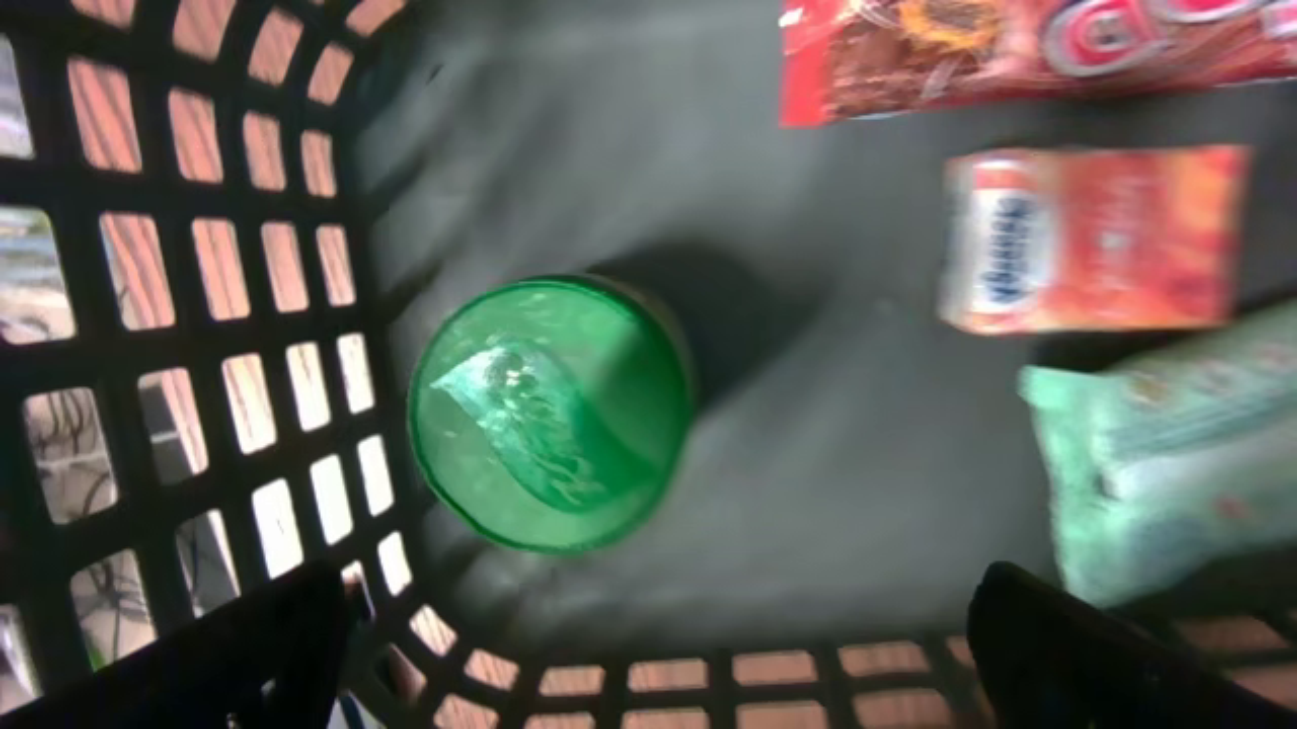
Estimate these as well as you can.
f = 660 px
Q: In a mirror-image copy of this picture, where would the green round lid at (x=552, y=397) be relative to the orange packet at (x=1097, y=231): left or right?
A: right
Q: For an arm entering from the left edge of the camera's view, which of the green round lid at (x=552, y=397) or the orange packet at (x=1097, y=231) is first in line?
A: the green round lid
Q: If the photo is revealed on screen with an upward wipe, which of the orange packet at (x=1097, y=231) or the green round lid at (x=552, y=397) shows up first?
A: the green round lid
